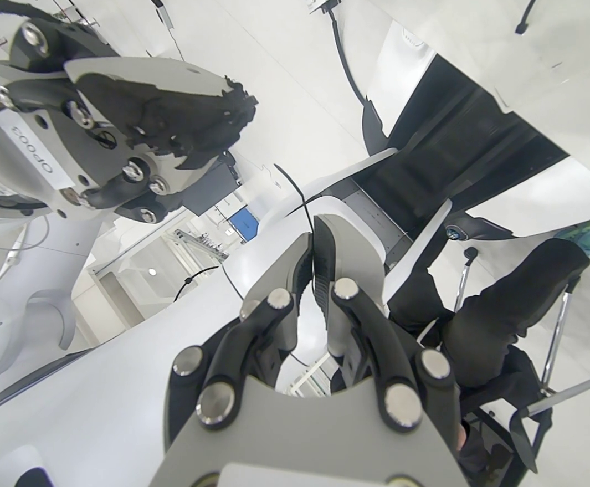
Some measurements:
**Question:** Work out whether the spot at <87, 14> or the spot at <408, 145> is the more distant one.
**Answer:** the spot at <87, 14>

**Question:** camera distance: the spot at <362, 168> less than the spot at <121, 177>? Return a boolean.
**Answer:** false

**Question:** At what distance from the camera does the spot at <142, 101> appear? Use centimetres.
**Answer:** 7.6 cm

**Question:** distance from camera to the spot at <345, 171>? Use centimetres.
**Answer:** 47.6 cm

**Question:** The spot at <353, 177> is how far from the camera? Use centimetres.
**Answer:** 60.6 cm

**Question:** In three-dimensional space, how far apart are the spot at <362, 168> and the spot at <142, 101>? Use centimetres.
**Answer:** 47.9 cm

